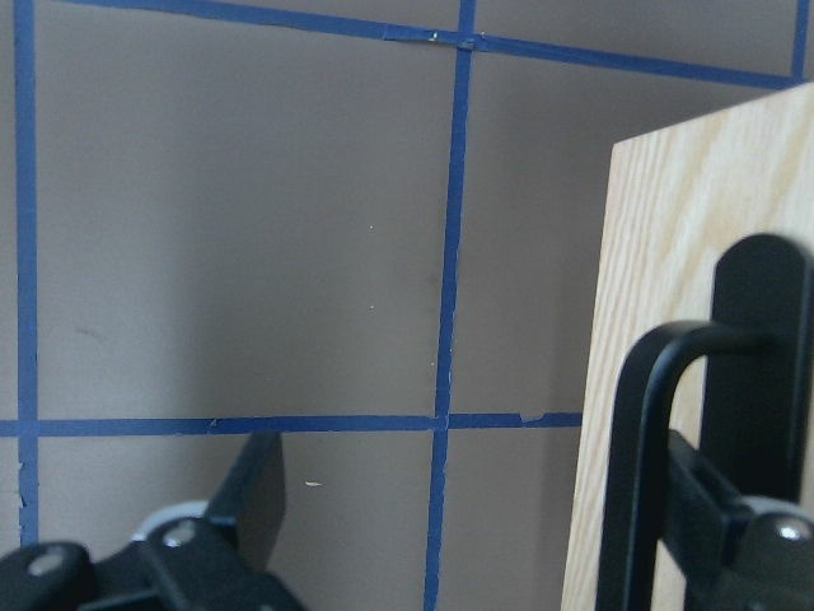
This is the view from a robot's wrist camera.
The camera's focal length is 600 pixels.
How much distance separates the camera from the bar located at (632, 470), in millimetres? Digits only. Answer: 132
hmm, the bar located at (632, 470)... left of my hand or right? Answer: right
